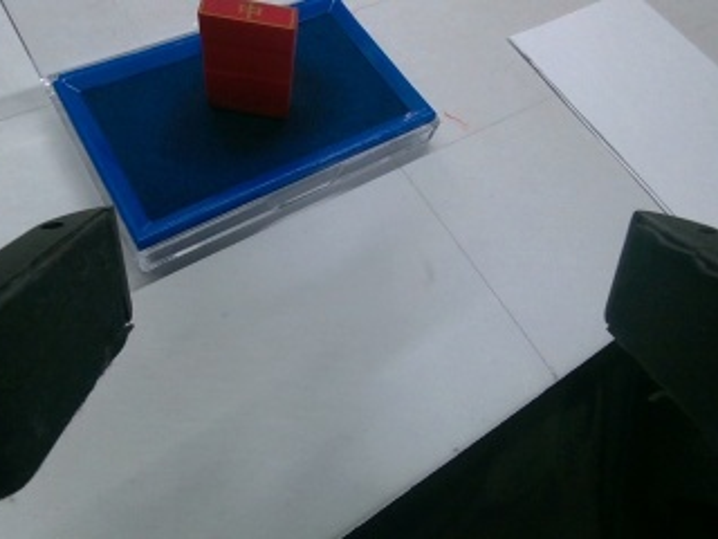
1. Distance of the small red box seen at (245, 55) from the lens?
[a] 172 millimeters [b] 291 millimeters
a
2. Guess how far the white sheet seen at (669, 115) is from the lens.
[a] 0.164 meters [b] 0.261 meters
b
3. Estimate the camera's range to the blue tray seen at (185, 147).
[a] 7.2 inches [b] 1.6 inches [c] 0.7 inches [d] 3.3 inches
a
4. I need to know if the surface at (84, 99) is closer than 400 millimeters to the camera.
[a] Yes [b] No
a
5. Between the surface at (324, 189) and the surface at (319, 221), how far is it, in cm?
1.5 centimeters
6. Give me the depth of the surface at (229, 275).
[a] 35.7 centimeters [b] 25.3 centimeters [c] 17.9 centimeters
c
